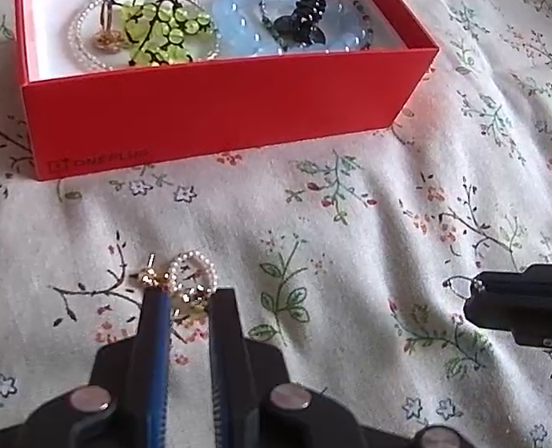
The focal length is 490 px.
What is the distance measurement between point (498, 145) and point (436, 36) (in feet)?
0.30

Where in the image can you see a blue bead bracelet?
(247, 10)

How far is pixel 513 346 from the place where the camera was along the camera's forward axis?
0.668ft

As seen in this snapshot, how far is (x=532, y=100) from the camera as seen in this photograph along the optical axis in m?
0.30

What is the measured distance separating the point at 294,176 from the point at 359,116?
47 mm

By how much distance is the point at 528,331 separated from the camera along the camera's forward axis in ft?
0.56

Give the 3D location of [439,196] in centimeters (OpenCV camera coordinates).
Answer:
(8.1, -1.2, 23.2)

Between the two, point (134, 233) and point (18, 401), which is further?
point (134, 233)

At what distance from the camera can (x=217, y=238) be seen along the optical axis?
19.2 centimetres

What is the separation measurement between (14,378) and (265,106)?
14.2cm

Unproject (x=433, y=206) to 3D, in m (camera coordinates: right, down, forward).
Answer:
(0.076, -0.007, 0.229)

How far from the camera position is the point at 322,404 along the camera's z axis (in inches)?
3.24

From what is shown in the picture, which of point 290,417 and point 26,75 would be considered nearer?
point 290,417

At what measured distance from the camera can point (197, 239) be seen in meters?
0.19

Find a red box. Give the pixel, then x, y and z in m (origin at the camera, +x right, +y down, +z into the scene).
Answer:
(232, 114), at (-0.017, -0.044, 0.193)

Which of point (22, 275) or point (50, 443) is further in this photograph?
point (22, 275)

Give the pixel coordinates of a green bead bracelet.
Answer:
(166,29)

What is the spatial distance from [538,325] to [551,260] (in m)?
0.08

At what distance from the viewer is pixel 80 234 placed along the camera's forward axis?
17.5 centimetres

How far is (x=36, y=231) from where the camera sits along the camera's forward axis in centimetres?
16.9
